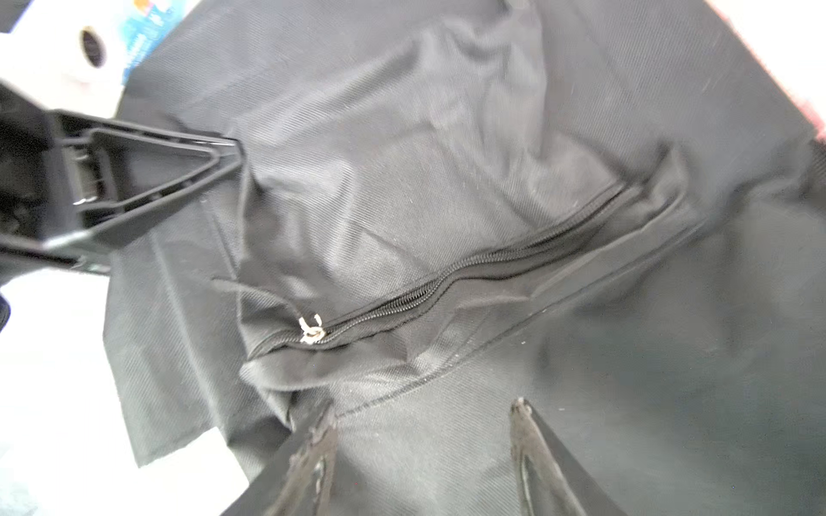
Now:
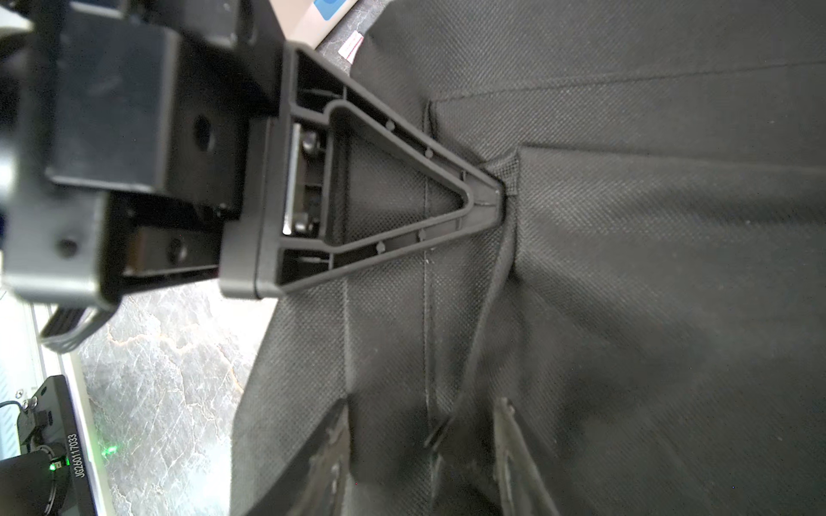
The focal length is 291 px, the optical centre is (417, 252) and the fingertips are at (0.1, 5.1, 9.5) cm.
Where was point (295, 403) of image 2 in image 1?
[138, 311]
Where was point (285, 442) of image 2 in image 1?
[138, 337]
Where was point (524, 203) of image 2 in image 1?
[247, 144]
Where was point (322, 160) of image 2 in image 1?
[98, 164]
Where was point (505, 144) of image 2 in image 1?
[227, 120]
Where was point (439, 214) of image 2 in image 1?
[195, 170]
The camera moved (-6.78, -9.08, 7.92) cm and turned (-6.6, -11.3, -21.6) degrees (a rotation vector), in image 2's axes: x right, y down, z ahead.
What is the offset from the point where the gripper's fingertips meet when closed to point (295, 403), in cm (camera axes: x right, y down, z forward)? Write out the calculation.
Match in image 1: (138, 311)
Lens distortion: small
Corrected for the turn = (138, 311) rotated by (6.6, 11.3, 21.6) degrees = (234, 190)
Parallax in y = 190 − 403 = -213 px
Pixels from centre = 190 − 252 = -62 px
Depth = (focal length × move down − pixels from centre × move ahead) / parallax = (291 × (-9.08) − (-62) × 7.92) / (-213) = (-2642.28 − (-491.04)) / (-213) = -2151.24 / (-213) = 10.1 cm
Right of the camera ≈ -4.2 cm
Down from the camera ≈ 4.9 cm
Offset = (right, down, depth) − fingertips = (-4.2, 4.9, 10.1) − (0.1, 5.1, 9.5) = (-4.3, -0.2, 0.6) cm
Would closing now pinch that exact spot? maybe
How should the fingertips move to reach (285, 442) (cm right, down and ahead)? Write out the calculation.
Match in image 1: (138, 337)
Lens distortion: small
Corrected for the turn = (138, 337) rotated by (6.6, 11.3, 21.6) degrees = (229, 211)
Parallax in y = 211 − 442 = -231 px
Pixels from centre = 211 − 252 = -41 px
Depth = (focal length × move down − pixels from centre × move ahead) / parallax = (291 × (-9.08) − (-41) × 7.92) / (-231) = (-2642.28 − (-324.72)) / (-231) = -2317.56 / (-231) = 10.0 cm
Right of the camera ≈ -4.6 cm
Down from the camera ≈ 6.1 cm
Offset = (right, down, depth) − fingertips = (-4.6, 6.1, 10.0) − (0.1, 5.1, 9.5) = (-4.7, 1.0, 0.5) cm
Would closing now pinch that exact spot? maybe
